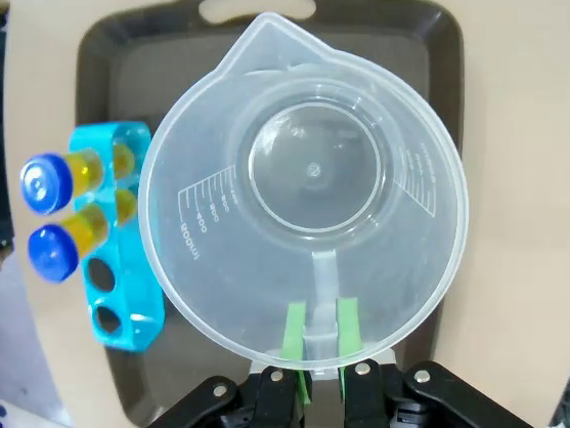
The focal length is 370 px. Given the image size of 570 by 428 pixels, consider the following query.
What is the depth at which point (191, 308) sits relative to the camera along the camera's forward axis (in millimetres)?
106

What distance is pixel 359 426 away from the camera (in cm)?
7.9

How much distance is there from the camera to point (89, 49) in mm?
247

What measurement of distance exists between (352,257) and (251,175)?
0.068 meters

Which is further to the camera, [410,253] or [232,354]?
[232,354]

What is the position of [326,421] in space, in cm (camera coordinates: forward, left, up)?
(32.1, -4.0, -20.1)

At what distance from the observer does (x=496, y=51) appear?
0.777 feet

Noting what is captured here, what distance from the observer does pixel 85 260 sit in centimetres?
24.5

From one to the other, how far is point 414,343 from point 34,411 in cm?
248.9

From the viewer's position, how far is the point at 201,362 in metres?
0.321

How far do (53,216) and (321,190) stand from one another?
0.882ft

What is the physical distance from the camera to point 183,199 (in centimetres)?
11.9

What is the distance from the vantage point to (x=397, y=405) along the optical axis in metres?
0.094

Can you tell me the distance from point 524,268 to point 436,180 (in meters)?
0.233

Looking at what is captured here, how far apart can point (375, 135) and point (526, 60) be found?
177 mm

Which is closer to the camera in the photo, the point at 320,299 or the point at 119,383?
the point at 320,299

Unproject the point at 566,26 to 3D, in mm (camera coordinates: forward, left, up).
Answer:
(219, -237, 162)

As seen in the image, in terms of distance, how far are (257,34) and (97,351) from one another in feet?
1.226

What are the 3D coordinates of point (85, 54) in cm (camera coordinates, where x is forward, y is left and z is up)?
(24.5, 15.7, 12.6)

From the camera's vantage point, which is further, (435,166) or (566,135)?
(566,135)

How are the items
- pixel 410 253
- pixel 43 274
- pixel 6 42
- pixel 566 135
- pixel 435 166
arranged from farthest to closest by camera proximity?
pixel 6 42
pixel 566 135
pixel 43 274
pixel 410 253
pixel 435 166

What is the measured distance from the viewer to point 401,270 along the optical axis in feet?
0.421

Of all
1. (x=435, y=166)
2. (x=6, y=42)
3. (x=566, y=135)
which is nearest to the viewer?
(x=435, y=166)
